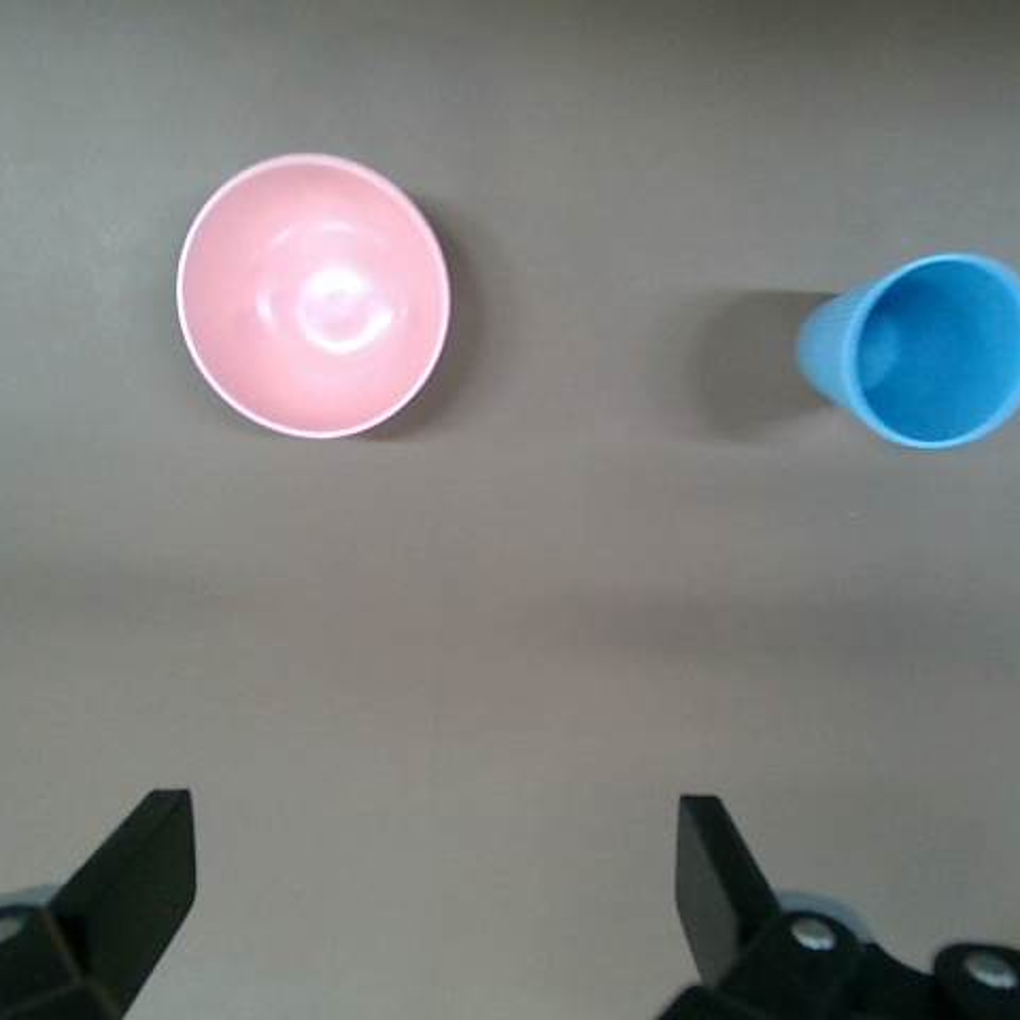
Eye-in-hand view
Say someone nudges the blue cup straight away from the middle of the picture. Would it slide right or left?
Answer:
right
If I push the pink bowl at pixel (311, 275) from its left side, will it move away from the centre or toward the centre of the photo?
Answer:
toward the centre
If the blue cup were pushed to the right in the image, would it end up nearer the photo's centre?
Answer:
no
